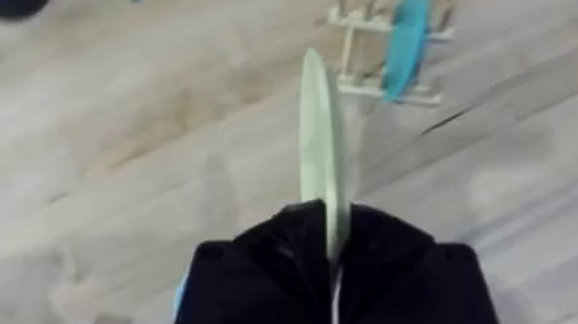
- Euclidean the spot at (480,104)–the spot at (453,29) (cm): 8.0
- the spot at (255,218) depth (from camera) (cm): 50.9
- the spot at (168,168) distance from the spot at (255,218) (cm): 10.5
